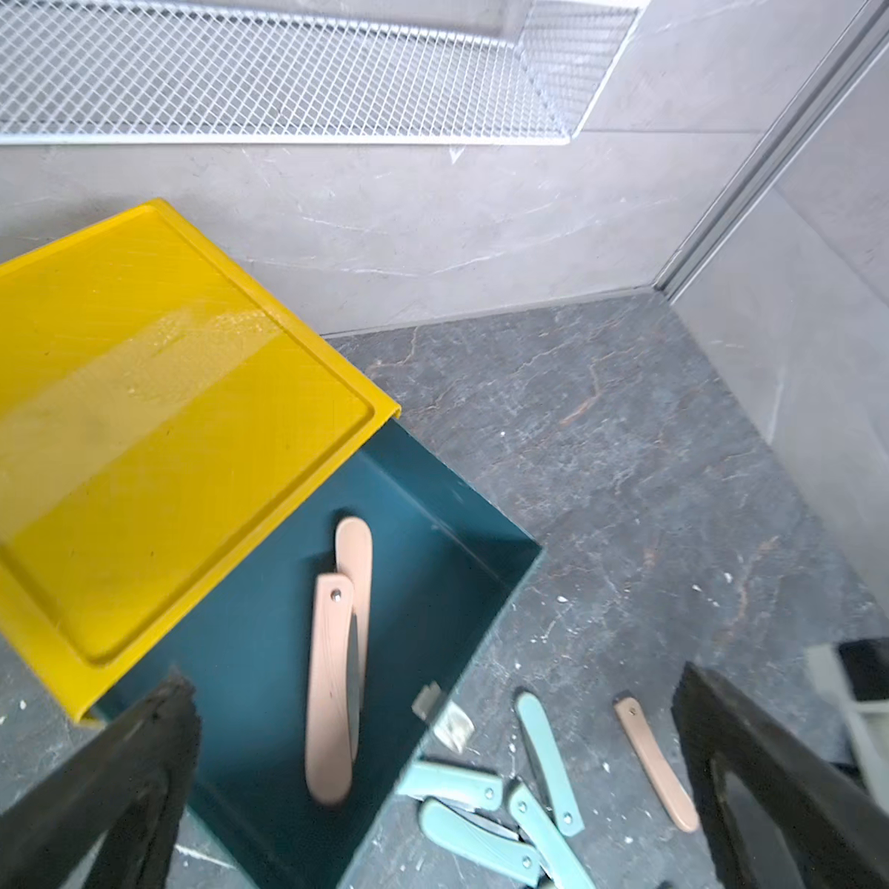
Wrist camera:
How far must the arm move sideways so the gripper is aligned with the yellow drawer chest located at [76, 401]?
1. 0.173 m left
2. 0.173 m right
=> 1. 0.173 m left
